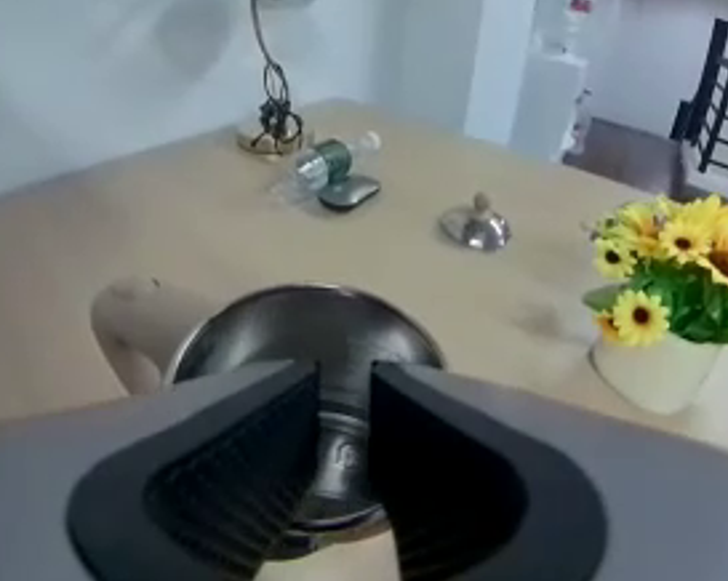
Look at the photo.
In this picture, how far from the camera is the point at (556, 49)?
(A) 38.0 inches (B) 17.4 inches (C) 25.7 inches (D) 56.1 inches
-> D
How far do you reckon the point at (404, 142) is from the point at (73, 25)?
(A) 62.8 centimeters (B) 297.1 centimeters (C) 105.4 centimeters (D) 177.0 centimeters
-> A
